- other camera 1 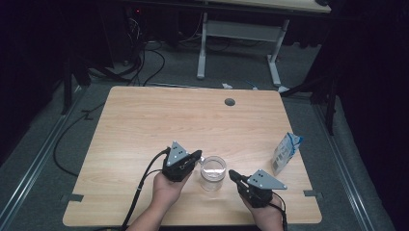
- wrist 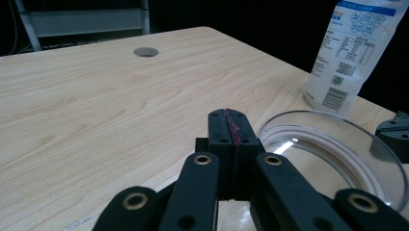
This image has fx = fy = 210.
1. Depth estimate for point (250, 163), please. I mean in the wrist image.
8.0 centimetres or so.
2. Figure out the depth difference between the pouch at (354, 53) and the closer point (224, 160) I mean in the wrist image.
Around 19.9 centimetres deeper.
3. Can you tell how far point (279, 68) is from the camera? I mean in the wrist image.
Looks like 44.9 centimetres.
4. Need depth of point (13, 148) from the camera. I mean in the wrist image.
It's roughly 21.5 centimetres from the lens.
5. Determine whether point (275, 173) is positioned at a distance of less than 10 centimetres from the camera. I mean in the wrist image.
Yes
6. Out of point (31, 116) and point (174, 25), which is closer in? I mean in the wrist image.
It looks like point (31, 116) is nearer.
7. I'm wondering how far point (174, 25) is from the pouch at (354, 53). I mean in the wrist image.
About 182.4 centimetres apart.
